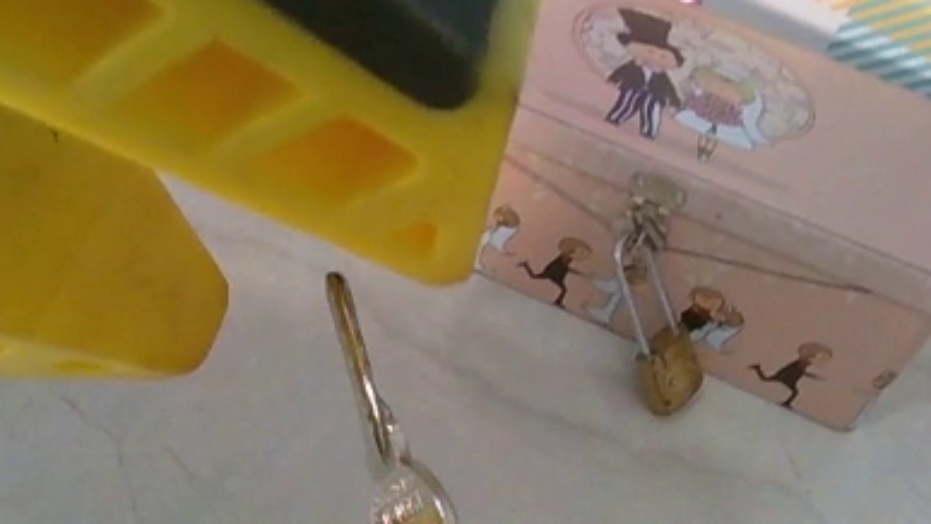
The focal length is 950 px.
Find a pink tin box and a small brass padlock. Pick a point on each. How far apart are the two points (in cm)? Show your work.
Pink tin box: at (814, 260), depth ≈ 35.6 cm
Small brass padlock: at (669, 373), depth ≈ 37.1 cm
Gap across the image ≈ 6.8 cm
Depth gap = 37.1 - 35.6 = 1.5 cm
Total distance = √(gap across the image² + depth gap²) = √(6.8² + 1.5²) = 7.0 cm
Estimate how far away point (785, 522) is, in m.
0.351
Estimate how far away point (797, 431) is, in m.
0.391
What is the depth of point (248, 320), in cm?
36.7
